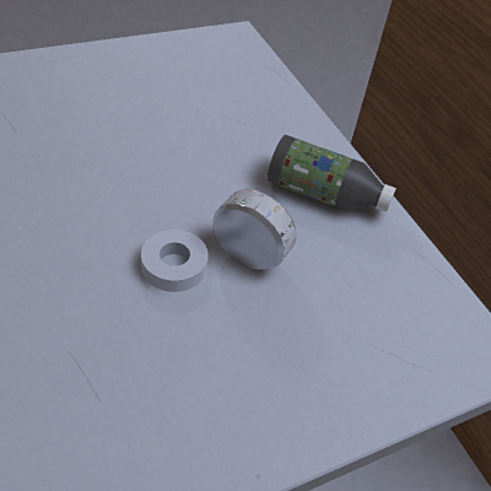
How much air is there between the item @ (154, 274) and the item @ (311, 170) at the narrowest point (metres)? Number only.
0.126
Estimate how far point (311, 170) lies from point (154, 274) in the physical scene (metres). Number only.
0.219
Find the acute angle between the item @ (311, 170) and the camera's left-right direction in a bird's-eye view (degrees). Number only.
24
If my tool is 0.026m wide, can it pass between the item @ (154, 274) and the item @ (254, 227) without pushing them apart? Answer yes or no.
no
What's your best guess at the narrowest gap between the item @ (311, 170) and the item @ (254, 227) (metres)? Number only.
0.083
